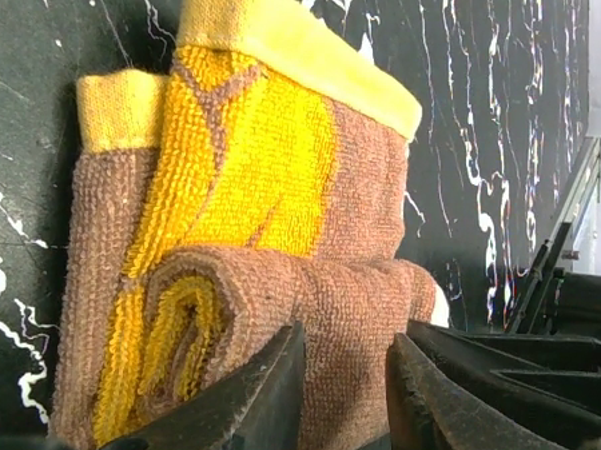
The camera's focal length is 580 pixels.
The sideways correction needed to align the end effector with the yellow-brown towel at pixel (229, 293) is 21 mm left.
